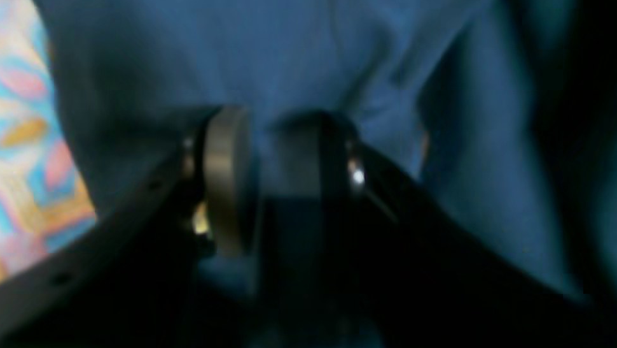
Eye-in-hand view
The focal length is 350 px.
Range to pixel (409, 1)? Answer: approximately 11.2 centimeters
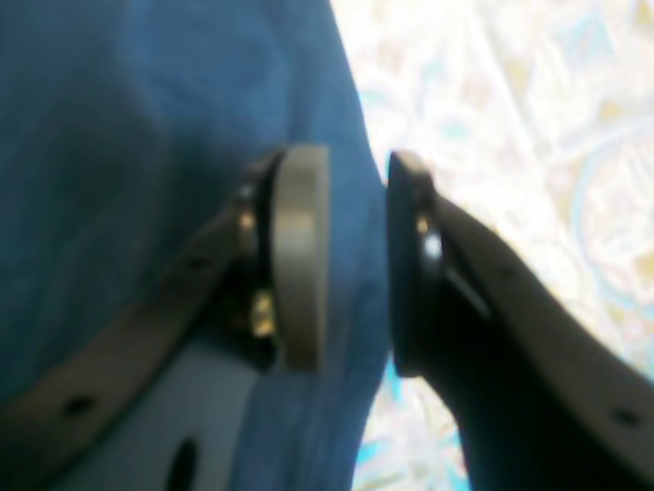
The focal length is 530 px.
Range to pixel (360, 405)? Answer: approximately 22.6 centimeters
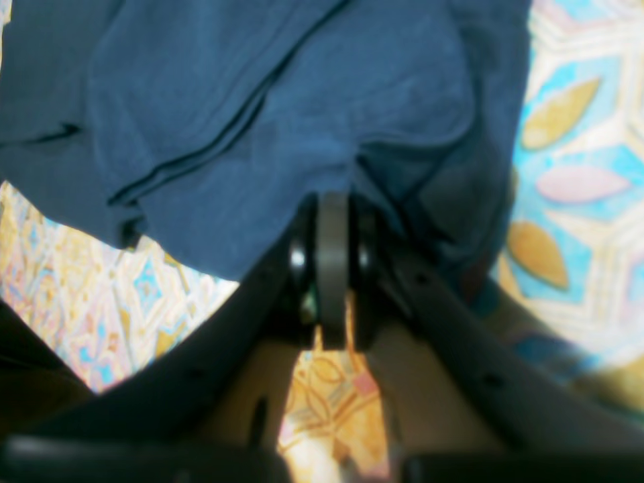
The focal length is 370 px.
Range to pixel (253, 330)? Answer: approximately 6.9 centimeters
